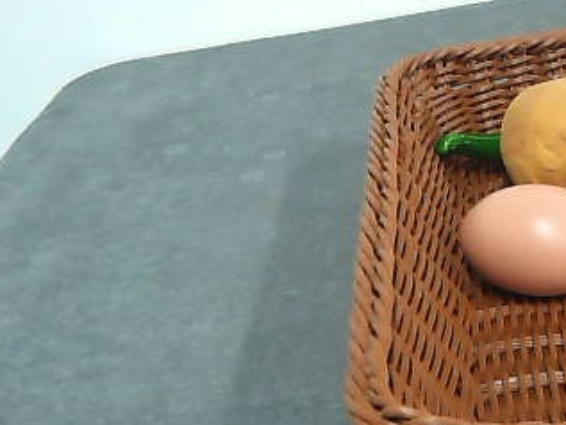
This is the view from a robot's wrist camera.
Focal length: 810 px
I need to know which of pixel [54, 197] and pixel [252, 299] is farther from the camera. Tell me briefly. Comparing pixel [54, 197] with pixel [252, 299], the object at greater depth is pixel [54, 197].
At what distance from the camera does pixel [479, 152] appear? Tell me briefly. Pixel [479, 152] is at a depth of 40.1 cm.
Out of pixel [52, 131] and pixel [193, 284], which one is the farther away? Tell me briefly. Measured from the camera, the farther of pixel [52, 131] and pixel [193, 284] is pixel [52, 131].
Is the gap between the camera and pixel [297, 38] smaller than 200 cm? Yep
Guess how far pixel [459, 266] is from the lens. Tell me briefly. Measured from the camera, pixel [459, 266] is 32.7 cm away.
